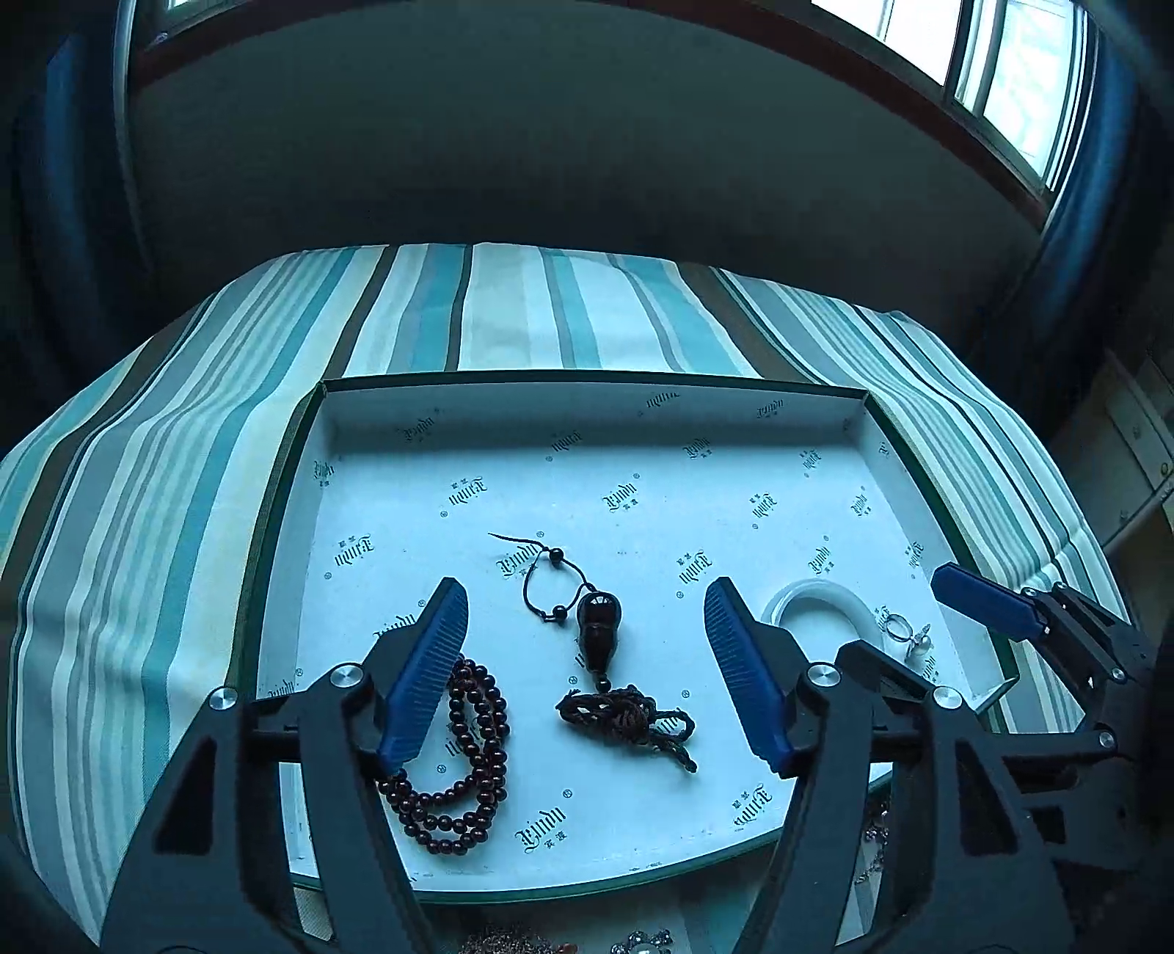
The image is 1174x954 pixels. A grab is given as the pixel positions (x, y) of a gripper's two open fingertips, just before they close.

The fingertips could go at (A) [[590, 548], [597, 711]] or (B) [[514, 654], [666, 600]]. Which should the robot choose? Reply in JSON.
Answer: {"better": "B", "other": "finger_hits_object"}

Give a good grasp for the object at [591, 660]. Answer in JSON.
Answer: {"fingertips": [[587, 758], [591, 586]]}

